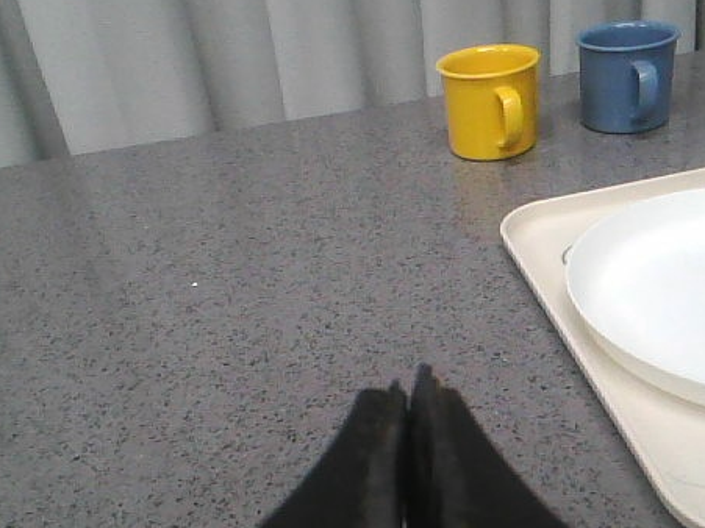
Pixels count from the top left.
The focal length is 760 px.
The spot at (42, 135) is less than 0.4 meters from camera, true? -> No
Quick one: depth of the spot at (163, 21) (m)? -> 0.682
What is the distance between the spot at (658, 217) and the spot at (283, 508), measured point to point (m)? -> 0.396
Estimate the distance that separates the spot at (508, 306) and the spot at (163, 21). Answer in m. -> 0.439
